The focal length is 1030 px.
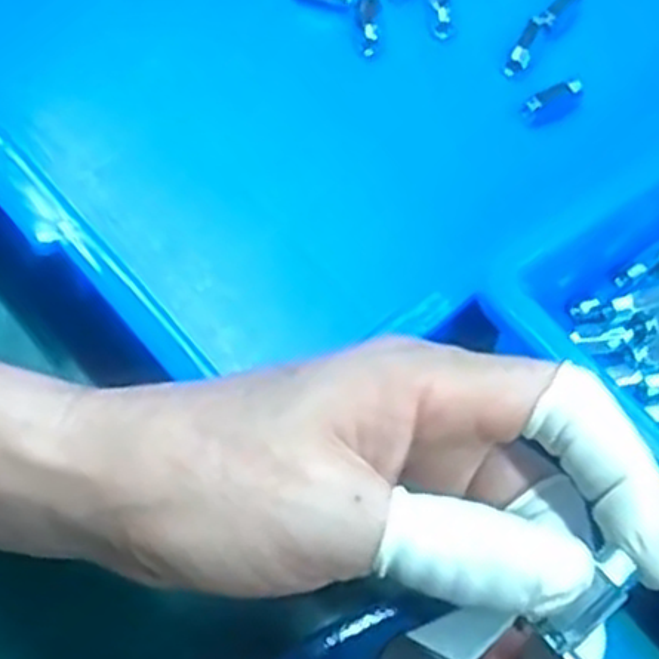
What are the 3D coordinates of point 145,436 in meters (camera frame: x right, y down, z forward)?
(-0.044, 0.025, 0.247)

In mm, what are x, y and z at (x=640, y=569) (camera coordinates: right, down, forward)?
(72, 55, 243)

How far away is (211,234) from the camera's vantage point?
1.270 feet

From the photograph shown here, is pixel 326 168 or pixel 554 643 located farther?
pixel 326 168

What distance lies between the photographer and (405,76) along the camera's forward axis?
16.90 inches

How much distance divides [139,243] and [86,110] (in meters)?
0.069

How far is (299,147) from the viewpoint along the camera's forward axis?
0.414m

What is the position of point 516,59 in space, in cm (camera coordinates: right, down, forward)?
(7.8, -11.4, 43.2)

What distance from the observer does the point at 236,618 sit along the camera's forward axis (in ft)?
1.069

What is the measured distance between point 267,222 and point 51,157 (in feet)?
0.283

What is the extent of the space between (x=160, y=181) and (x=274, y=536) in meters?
0.205

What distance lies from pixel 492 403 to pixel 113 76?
248 millimetres

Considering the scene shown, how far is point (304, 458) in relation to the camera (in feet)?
0.768

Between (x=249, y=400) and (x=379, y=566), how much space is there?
49mm

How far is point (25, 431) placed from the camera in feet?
0.834

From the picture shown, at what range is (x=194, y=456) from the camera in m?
0.239

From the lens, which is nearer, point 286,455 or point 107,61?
point 286,455

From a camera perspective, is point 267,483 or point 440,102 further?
point 440,102

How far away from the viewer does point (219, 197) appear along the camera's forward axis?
39.9 cm

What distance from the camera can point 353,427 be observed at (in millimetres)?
245

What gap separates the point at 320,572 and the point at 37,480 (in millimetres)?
74
